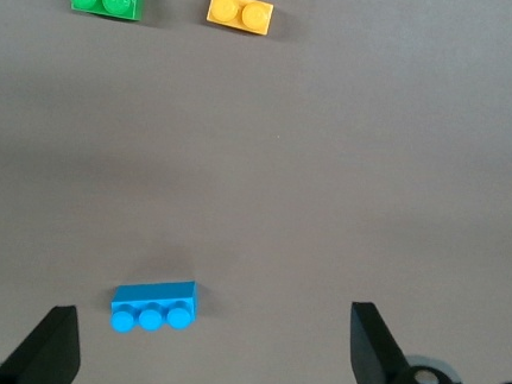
Distance and direction, both horizontal and vertical, from the gripper's aim to the yellow block?
A: right 4 mm, up 163 mm
B: right 4 mm, down 163 mm
Answer: A
How far forward, along the gripper's axis, is the blue brick from the tips of the jaws?
A: 731 mm
B: 345 mm
Answer: B
Along the approach direction, how far is the yellow block past the fingertips?
A: 308 mm
B: 39 mm
C: 155 mm
D: 78 mm
Answer: A
Is the blue brick left or right of the robot hand?
A: right
B: left
Answer: B
